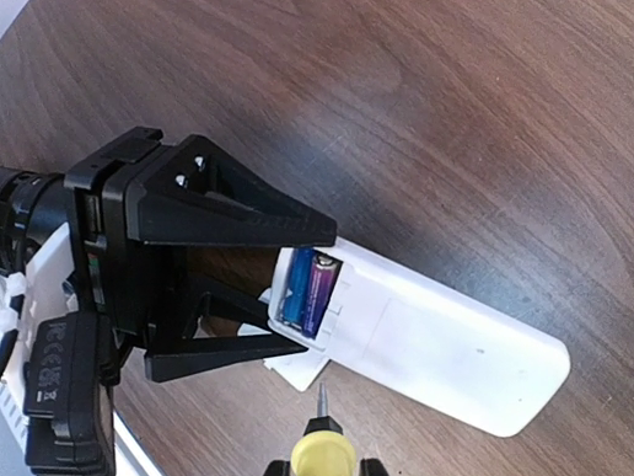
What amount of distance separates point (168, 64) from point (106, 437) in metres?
0.252

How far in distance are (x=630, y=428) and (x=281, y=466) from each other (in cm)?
19.7

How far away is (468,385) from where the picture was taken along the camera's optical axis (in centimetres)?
16.0

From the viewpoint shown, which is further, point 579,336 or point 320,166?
point 320,166

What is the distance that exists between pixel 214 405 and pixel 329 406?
0.069 meters

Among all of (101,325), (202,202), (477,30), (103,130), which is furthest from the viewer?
(103,130)

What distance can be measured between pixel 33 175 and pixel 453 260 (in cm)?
21.2

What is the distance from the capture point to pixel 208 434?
0.221 m

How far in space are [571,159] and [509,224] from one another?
0.170 feet

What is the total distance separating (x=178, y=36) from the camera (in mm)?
271

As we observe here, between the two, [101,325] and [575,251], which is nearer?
[101,325]

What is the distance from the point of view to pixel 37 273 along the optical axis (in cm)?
12.1

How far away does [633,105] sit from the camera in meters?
0.181

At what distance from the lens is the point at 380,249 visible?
210 mm

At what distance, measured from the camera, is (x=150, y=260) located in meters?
0.166

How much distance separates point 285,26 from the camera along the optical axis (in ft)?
0.809

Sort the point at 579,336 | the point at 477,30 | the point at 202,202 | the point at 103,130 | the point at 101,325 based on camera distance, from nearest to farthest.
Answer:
the point at 101,325 → the point at 202,202 → the point at 579,336 → the point at 477,30 → the point at 103,130

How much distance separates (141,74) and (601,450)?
1.244 ft

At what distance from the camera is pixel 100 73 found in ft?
0.952

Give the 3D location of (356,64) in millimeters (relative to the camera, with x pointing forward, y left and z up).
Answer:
(229, -23, 101)

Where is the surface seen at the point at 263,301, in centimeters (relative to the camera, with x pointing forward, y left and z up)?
(21.1, 2.7, -3.3)

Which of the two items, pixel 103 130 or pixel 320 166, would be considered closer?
pixel 320 166

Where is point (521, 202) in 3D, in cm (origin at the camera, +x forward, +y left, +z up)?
(19.4, -10.4, 1.9)
